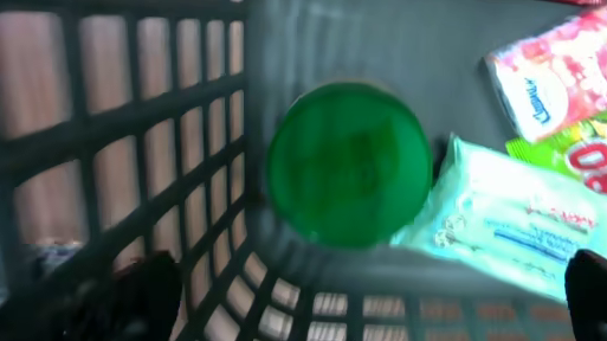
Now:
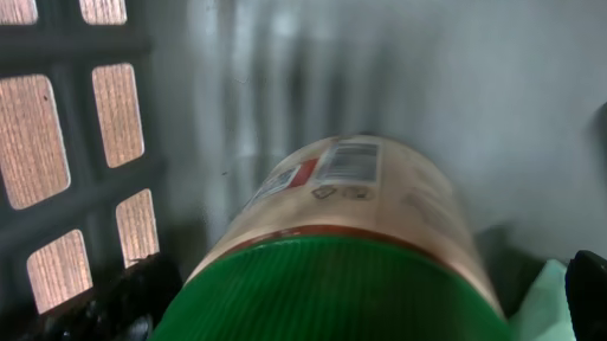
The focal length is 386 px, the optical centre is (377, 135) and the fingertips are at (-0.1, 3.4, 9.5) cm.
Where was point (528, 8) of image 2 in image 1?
[442, 6]
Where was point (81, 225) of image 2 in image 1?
[205, 104]
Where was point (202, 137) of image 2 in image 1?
[266, 69]
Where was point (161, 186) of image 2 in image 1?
[246, 92]
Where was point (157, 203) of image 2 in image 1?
[245, 100]
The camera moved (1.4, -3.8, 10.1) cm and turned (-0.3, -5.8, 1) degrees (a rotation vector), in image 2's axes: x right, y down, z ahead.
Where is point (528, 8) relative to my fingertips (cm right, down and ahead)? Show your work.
Match in image 1: (442, 6)
Lens distortion: small
With the camera's turn undone = (442, 6) rotated by (0.3, 5.8, -1) degrees = (481, -1)
Disparity in x = 481 - 528 = -47 px
Pixels from centre = 481 - 377 = 104 px
Depth = (focal length × move right - pixels from centre × move ahead) / disparity = (386 × 1.4 - 104 × 10.1) / (-47) = (540.4 - 1050.4) / (-47) = -510 / (-47) = 10.9 cm
Right of the camera = (x - centre x) × depth / focal length = (528 - 377) × 10.9 / 386 = 4.3 cm
Down from the camera = (y - centre y) × depth / focal length = (8 - 135) × 10.9 / 386 = -3.6 cm
From the fingertips = (right, down, depth) - fingertips = (4.3, -3.6, 10.9) - (-0.1, 3.4, 9.5) = (4.4, -7.0, 1.4) cm
If I closed now, would that point be between the fingertips? no
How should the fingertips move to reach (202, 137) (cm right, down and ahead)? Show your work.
Match in image 1: (266, 69)
Lens distortion: small
With the camera's turn undone = (266, 69) rotated by (0.3, 5.8, -1) degrees = (306, 70)
Disparity in x = 306 - 202 = 104 px
Pixels from centre = 306 - 377 = -71 px
Depth = (focal length × move right - pixels from centre × move ahead) / disparity = (386 × 1.4 - (-71) × 10.1) / 104 = (540.4 - (-717.1)) / 104 = 1257.5 / 104 = 12.1 cm
Right of the camera = (x - centre x) × depth / focal length = (202 - 377) × 12.1 / 386 = -5.5 cm
Down from the camera = (y - centre y) × depth / focal length = (137 - 135) × 12.1 / 386 = 0.1 cm
From the fingertips = (right, down, depth) - fingertips = (-5.5, 0.1, 12.1) - (-0.1, 3.4, 9.5) = (-5.4, -3.3, 2.6) cm
If I closed now, would that point be between the fingertips? no
